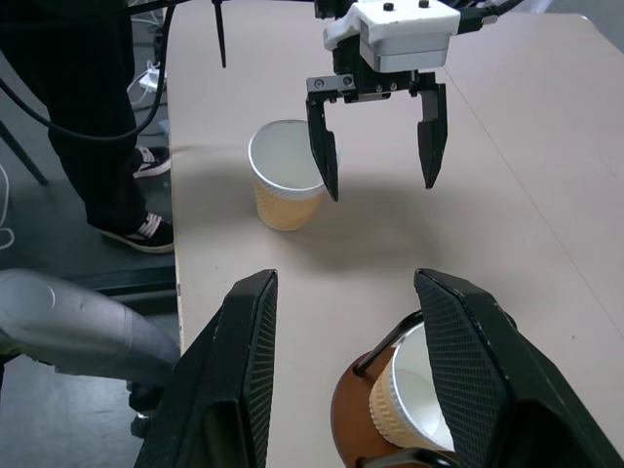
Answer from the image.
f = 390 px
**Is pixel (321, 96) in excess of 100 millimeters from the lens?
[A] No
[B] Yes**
B

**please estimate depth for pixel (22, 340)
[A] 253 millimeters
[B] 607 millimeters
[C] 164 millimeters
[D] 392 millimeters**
D

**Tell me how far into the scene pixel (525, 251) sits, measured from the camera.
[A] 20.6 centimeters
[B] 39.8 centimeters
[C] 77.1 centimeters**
B

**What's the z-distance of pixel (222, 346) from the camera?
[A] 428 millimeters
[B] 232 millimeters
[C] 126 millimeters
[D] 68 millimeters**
D

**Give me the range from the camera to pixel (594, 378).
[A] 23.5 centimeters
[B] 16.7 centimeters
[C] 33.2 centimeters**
C

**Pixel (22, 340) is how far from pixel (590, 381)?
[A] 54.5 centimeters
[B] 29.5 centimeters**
A

